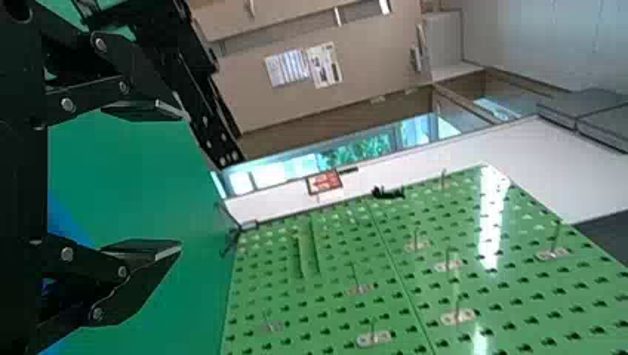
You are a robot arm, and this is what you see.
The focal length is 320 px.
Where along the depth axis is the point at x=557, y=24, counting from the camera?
Somewhere near 1.745 metres.

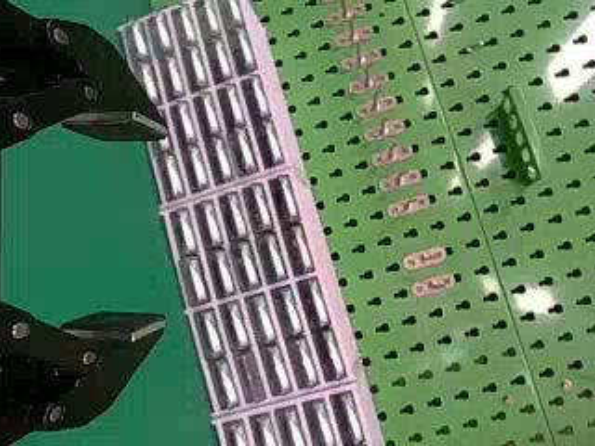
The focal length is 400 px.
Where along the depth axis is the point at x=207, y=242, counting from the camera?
Somewhere near 0.638 metres.

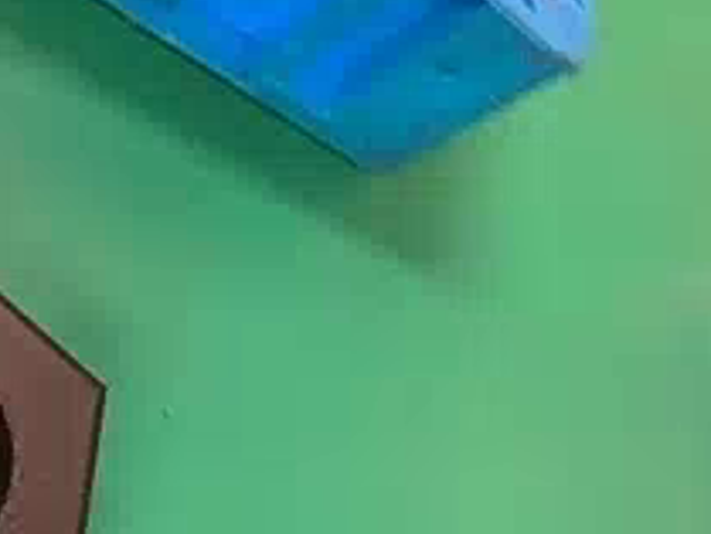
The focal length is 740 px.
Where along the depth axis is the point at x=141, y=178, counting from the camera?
Somewhere near 0.251 metres.

